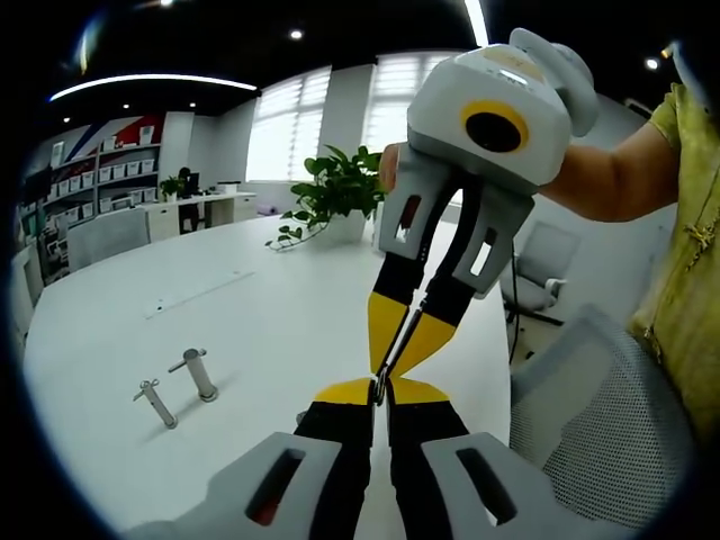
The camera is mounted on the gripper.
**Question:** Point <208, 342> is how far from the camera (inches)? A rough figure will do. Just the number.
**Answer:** 11

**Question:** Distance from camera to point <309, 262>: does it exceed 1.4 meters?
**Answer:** No.

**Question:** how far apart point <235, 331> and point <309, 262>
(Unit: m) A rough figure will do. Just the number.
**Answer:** 0.34

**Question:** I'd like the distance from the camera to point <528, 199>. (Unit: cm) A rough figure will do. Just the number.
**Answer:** 11

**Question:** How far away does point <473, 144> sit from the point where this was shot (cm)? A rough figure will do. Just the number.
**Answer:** 9

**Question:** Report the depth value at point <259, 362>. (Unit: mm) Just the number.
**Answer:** 268

